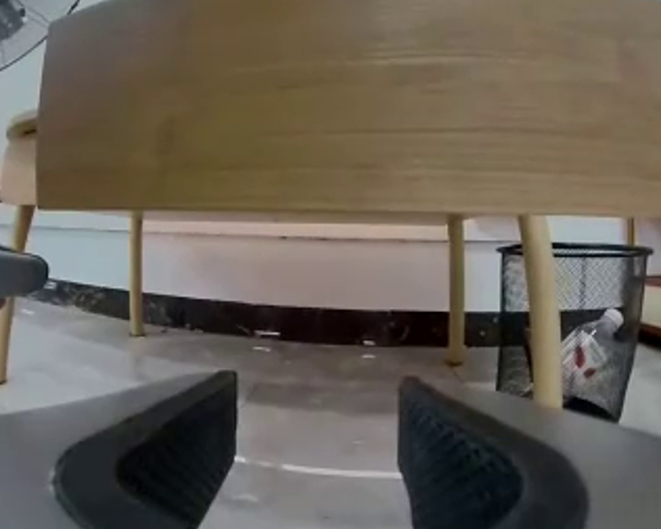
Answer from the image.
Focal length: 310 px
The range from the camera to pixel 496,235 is 80 centimeters.
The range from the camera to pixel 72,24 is 12 centimeters.
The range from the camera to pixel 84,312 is 93 centimeters.
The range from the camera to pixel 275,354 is 77 centimeters.
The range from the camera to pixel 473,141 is 12 centimeters.
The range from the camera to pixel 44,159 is 14 centimeters.
